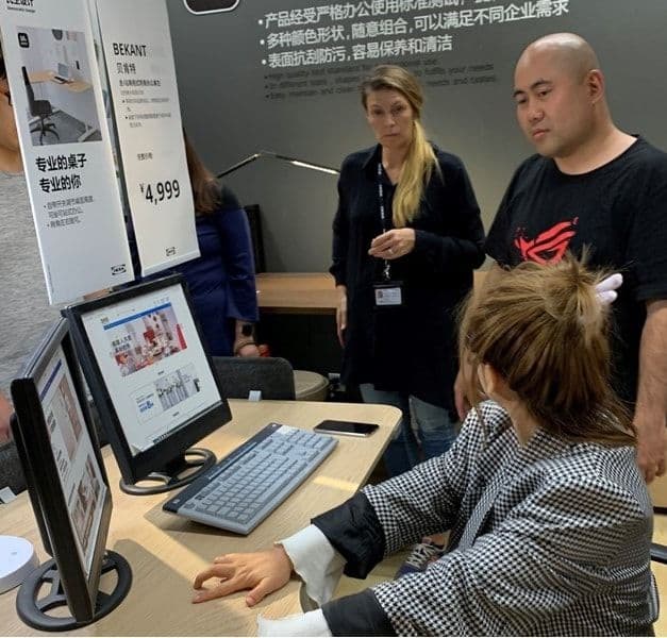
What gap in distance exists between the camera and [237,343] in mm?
2414

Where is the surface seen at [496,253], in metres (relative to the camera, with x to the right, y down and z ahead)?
(0.46, -0.19, 1.93)

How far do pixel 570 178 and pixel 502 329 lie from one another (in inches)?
33.9

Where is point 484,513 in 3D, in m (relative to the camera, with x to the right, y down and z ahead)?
(0.24, 0.31, 1.10)

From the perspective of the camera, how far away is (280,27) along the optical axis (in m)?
3.57

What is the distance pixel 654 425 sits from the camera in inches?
61.8

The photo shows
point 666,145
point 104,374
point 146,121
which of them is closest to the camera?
point 104,374

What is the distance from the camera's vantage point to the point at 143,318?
1338 millimetres

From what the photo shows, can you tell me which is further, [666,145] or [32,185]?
[666,145]

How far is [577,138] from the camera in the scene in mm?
1676

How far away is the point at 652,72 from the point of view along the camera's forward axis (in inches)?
120

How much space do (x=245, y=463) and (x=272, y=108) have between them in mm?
2718

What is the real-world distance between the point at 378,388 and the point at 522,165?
2.91 ft

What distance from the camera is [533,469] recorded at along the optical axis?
39.7 inches

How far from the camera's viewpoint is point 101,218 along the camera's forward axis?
5.50 ft

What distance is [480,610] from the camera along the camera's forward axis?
941 millimetres

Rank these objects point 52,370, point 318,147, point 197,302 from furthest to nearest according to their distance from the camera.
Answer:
1. point 318,147
2. point 197,302
3. point 52,370

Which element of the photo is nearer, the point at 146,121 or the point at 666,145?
the point at 146,121

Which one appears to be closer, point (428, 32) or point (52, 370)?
point (52, 370)

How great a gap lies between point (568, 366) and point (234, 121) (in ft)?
10.5

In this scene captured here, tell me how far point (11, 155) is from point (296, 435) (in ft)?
3.23

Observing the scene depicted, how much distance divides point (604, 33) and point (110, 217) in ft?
8.18

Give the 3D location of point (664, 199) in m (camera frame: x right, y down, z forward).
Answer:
(0.74, -0.27, 1.52)
